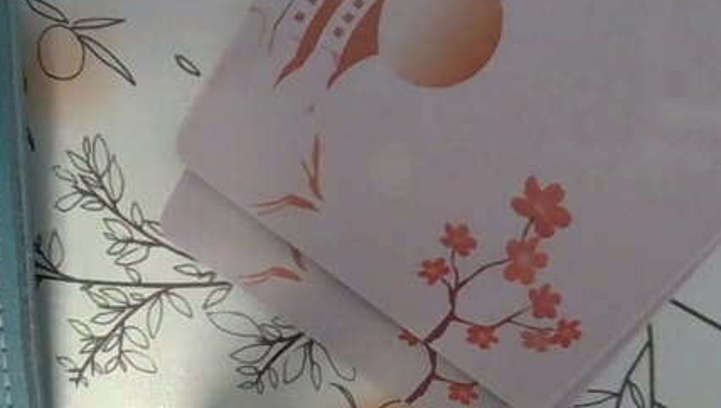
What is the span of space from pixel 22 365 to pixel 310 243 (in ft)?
0.144

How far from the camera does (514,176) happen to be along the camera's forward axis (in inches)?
3.18

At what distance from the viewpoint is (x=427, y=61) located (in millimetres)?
80

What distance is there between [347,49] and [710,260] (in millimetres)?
44

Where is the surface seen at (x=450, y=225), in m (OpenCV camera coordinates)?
(0.010, 0.003, 0.083)

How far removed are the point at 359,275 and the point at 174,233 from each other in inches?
0.95

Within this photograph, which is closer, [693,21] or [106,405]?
[693,21]

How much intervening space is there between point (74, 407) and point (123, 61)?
5.0 cm

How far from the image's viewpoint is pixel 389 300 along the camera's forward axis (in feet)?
0.281

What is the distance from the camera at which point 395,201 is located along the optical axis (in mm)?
83

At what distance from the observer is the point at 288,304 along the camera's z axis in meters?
0.089

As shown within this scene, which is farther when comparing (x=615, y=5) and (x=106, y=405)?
(x=106, y=405)

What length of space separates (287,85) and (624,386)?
0.169 ft

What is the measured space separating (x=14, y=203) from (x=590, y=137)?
0.227 ft

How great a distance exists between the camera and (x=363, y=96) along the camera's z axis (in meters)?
0.082

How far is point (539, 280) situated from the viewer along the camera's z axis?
83 mm

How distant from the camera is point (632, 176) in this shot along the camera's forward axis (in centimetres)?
7.9

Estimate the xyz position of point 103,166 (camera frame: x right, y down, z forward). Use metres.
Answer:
(-0.033, -0.005, 0.090)

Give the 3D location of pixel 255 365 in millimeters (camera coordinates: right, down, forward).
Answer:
(-14, 21, 93)

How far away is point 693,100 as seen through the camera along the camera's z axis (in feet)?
0.251
